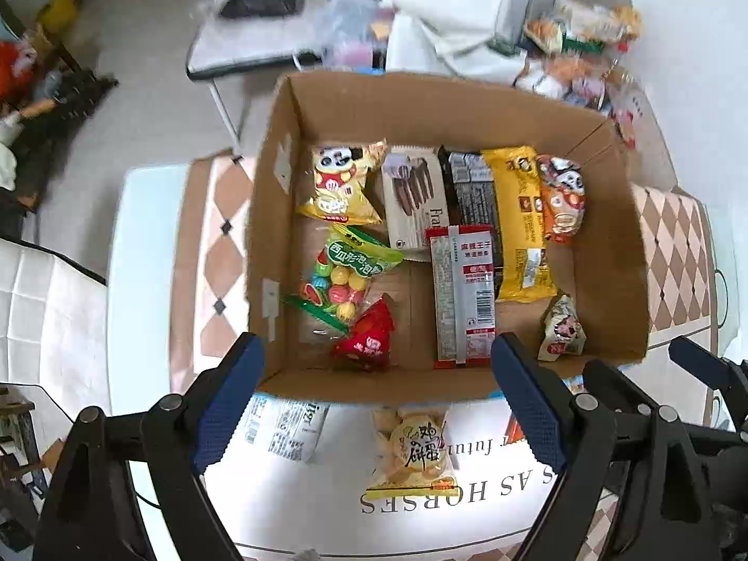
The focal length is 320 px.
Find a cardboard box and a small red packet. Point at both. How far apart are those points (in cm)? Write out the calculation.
Cardboard box: pixel (320, 108), depth ≈ 27.5 cm
Small red packet: pixel (366, 345), depth ≈ 25.3 cm
Difference in the image plane ≈ 21.0 cm
Depth difference = 27.5 − 25.3 = 2.2 cm
Straight-line distance = √(difference in the image plane² + depth difference²) = √(21.0² + 2.2²) = 21.1 cm
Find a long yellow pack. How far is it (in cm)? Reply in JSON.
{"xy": [526, 278], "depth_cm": 28.6}
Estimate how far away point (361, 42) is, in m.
0.648
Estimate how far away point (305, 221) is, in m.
0.309
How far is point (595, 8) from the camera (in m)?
0.551
